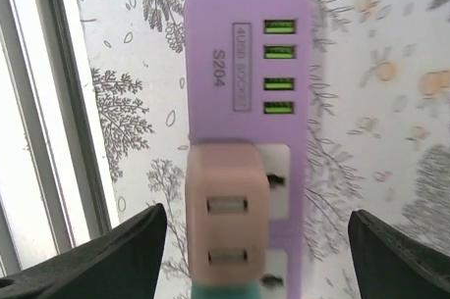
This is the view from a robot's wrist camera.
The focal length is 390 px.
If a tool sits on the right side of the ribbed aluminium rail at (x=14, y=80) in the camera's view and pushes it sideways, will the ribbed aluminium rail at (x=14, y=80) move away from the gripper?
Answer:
Yes
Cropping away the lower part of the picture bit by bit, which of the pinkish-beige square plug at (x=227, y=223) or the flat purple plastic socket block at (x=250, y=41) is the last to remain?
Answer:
The flat purple plastic socket block
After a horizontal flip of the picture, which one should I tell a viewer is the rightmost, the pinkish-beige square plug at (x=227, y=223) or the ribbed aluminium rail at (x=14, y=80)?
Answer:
The ribbed aluminium rail
